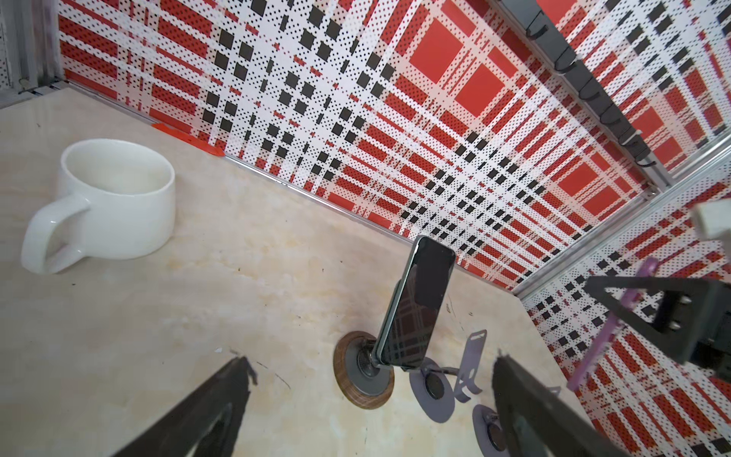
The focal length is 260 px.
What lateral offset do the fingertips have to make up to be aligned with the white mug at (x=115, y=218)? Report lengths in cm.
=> left 23.5 centimeters
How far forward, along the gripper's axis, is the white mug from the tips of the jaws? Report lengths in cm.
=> 15.3 centimeters
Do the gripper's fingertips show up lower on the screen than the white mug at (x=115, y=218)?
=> yes
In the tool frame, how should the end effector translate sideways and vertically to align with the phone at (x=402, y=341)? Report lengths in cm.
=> right 3.9 centimeters, then down 16.0 centimeters
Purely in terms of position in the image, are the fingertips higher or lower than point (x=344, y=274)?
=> lower
